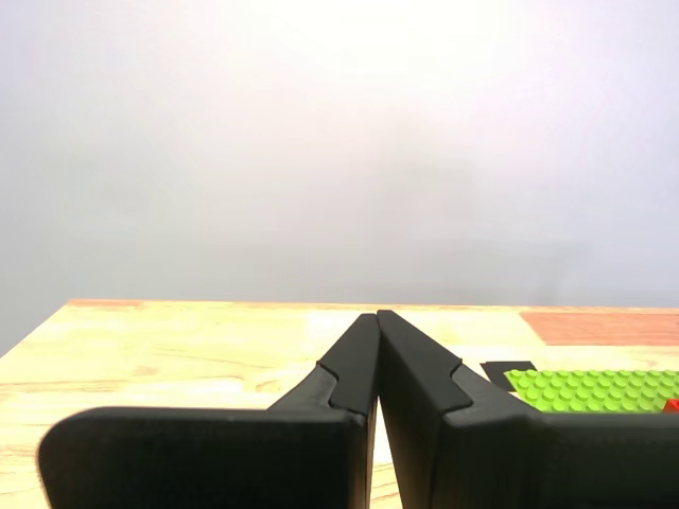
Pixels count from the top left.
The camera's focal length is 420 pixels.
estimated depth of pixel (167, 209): 100.6cm
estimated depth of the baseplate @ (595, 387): 39.5cm
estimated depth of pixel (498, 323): 50.2cm
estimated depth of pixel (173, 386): 37.2cm
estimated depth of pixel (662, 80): 95.1cm
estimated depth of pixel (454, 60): 92.2cm
